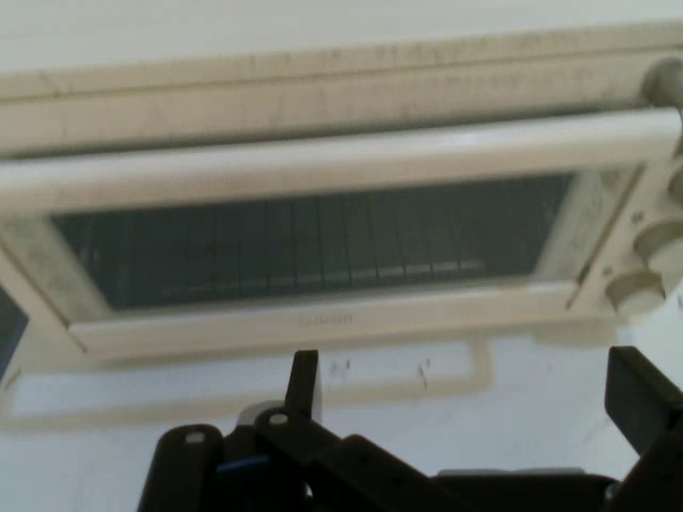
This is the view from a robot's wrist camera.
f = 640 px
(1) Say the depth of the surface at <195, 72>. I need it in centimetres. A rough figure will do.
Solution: approx. 31 centimetres
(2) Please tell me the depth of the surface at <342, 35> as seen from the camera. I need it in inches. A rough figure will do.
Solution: approx. 12 inches
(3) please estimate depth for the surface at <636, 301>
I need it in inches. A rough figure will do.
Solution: approx. 19 inches
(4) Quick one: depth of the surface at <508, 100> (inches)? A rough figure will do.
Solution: approx. 14 inches
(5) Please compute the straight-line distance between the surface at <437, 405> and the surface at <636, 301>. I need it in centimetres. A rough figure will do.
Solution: approx. 17 centimetres
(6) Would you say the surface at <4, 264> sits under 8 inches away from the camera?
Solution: nope
